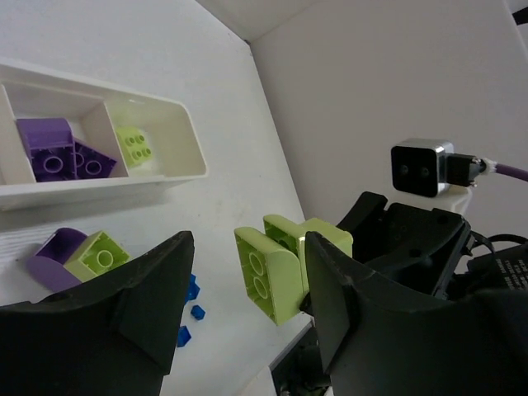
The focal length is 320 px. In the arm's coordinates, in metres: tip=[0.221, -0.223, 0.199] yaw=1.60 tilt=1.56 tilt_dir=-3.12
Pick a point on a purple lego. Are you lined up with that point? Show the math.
Purple lego: at (94, 165)
Spot straight below the gripper: (33, 318)
Error right in the image ≈ -0.016 m (as if seen from straight overhead; perspective puts the point's pixel right of the landing spot)
Error up in the image ≈ 0.128 m
Image right, in the arm's axes = (cos(yaw), sin(yaw)) = (cos(1.60), sin(1.60)) = (-0.029, 1.000)
Image up, in the arm's axes = (-sin(yaw), cos(yaw)) = (-1.000, -0.029)
Move = error right × image right + error up × image up = -0.016 × (-0.029, 1.000) + 0.128 × (-1.000, -0.029) = (-0.128, -0.020) m
Goal = tip + move = (0.221, -0.223) + (-0.128, -0.020) = (0.093, -0.243) m
Length of the move = √((-0.128)² + (-0.020)²) = 0.130 m
Lined up (within 0.02 m)? 0.130 ≥ 0.02, so no
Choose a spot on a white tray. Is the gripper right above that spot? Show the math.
White tray: at (96, 107)
Spot straight below the gripper: (33, 318)
Error right in the image ≈ -0.039 m (as if seen from straight overhead; perspective puts the point's pixel right of the landing spot)
Error up in the image ≈ 0.185 m
Image right, in the arm's axes = (cos(yaw), sin(yaw)) = (cos(1.60), sin(1.60)) = (-0.029, 1.000)
Image up, in the arm's axes = (-sin(yaw), cos(yaw)) = (-1.000, -0.029)
Move = error right × image right + error up × image up = -0.039 × (-0.029, 1.000) + 0.185 × (-1.000, -0.029) = (-0.184, -0.044) m
Goal = tip + move = (0.221, -0.223) + (-0.184, -0.044) = (0.037, -0.267) m
Length of the move = √((-0.184)² + (-0.044)²) = 0.189 m
Lined up (within 0.02 m)? 0.189 ≥ 0.02, so no
